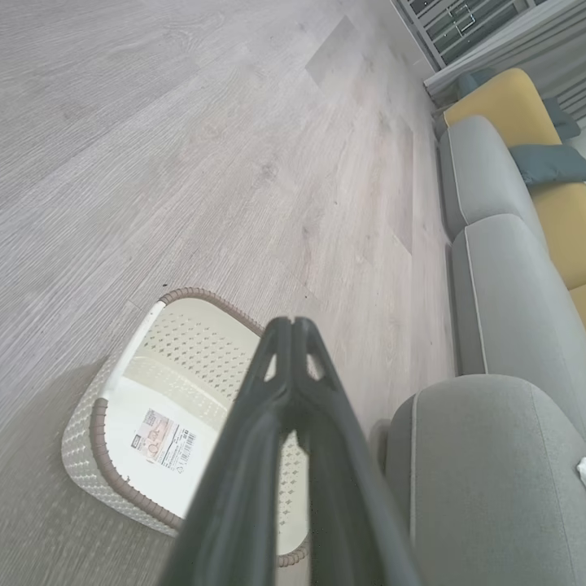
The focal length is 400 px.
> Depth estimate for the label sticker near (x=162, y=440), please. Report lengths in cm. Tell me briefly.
The label sticker near (x=162, y=440) is at a depth of 50.9 centimetres.
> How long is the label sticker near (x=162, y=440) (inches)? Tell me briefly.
The overall length of the label sticker near (x=162, y=440) works out to 3.0 inches.
